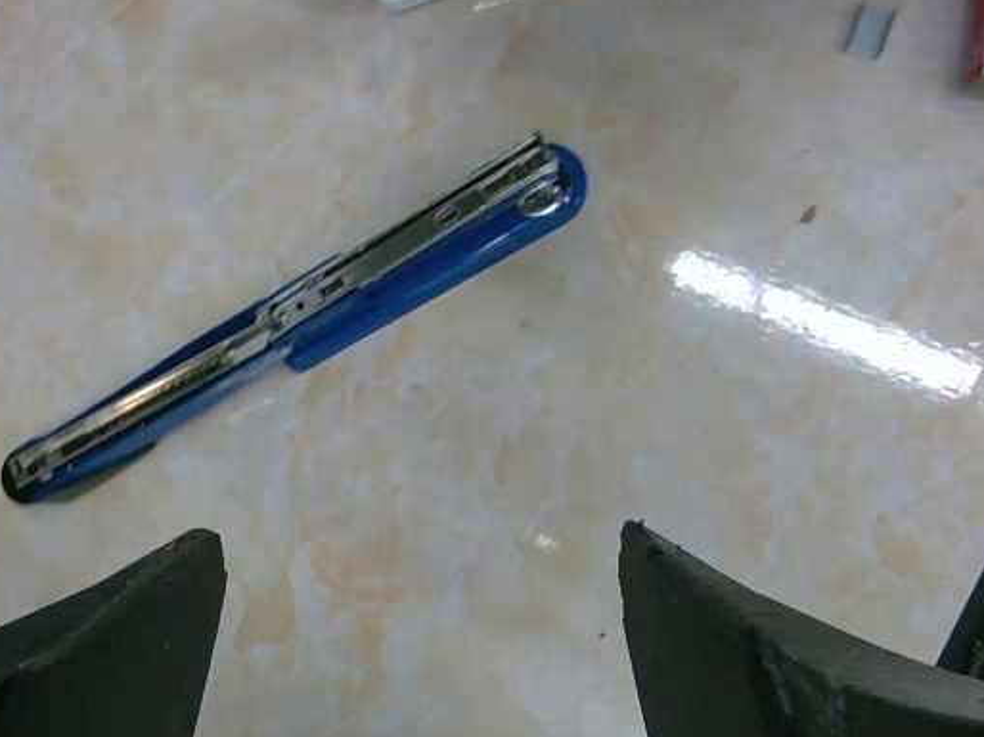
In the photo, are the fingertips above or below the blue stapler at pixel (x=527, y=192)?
The fingertips appear below the blue stapler at pixel (x=527, y=192) in the photo.
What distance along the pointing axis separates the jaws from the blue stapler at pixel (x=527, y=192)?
19.3 centimetres.
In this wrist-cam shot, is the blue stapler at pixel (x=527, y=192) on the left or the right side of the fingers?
Right for the blue stapler at pixel (x=527, y=192).
